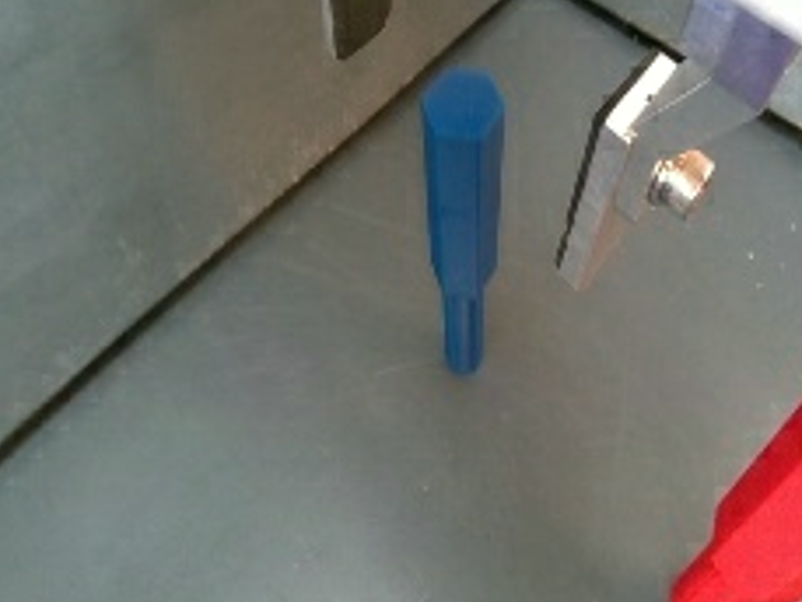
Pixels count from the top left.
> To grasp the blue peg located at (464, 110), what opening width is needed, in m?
Roughly 0.020 meters
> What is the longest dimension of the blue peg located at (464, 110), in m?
Roughly 0.097 meters
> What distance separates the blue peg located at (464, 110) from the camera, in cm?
Roughly 14.5 centimeters
